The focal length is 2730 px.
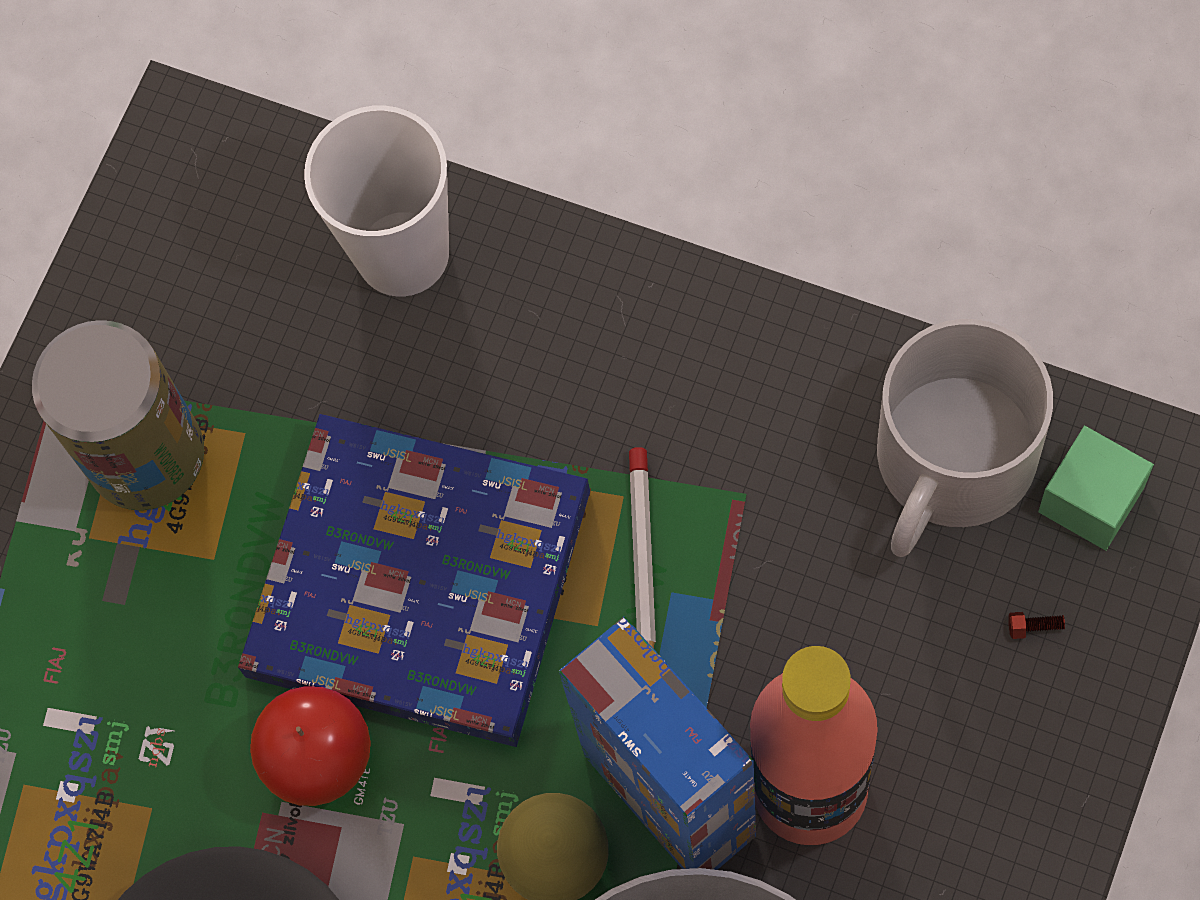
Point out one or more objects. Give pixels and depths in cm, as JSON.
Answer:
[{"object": "cup", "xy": [383, 191], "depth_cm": 151.3}, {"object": "pencil", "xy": [642, 544], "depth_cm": 145.8}]

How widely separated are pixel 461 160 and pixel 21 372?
1065 millimetres

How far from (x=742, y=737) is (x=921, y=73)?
124.3 cm

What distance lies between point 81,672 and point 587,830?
29.6 centimetres

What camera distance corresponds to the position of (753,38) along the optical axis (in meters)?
2.57

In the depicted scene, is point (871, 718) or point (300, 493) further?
point (300, 493)

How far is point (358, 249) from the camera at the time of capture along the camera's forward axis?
56.92 inches

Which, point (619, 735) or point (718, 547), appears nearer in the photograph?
point (619, 735)

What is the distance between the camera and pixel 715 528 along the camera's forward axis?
1.47 meters

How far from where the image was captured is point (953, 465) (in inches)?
57.79

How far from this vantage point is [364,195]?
1.51m

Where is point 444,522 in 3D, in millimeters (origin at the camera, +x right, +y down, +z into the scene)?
(-83, 39, 1453)

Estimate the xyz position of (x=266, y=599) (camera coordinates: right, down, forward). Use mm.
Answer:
(-176, 79, 1446)

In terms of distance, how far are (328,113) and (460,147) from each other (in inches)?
5.17

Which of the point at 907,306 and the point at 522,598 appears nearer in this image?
the point at 522,598

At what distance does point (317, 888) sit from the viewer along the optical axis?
1.40 metres

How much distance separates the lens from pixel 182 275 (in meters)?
1.54

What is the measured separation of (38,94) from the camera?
8.514 ft
